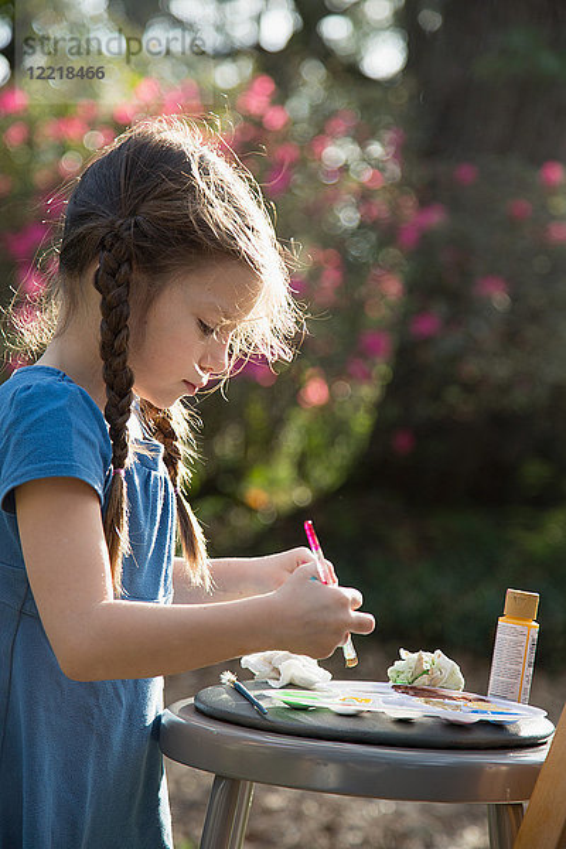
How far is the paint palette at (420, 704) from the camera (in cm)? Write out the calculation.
Endpoints: (266, 689), (542, 716)
Actual size ≈ 34.1 cm
Size in pixels = √((542 − 266)² + (716 − 689)²) = 277 px
Focal length ≈ 1080 px
Distance = focal length × actual size / size in pixels = 1080 × 34.1 / 277 = 133.0 cm
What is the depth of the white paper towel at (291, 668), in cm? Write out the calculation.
Endpoints: (242, 668), (328, 671)
Actual size ≈ 11.9 cm
Size in pixels = √((328 − 242)² + (671 − 668)²) = 86 px
Distance = focal length × actual size / size in pixels = 1080 × 11.9 / 86 = 149.4 cm
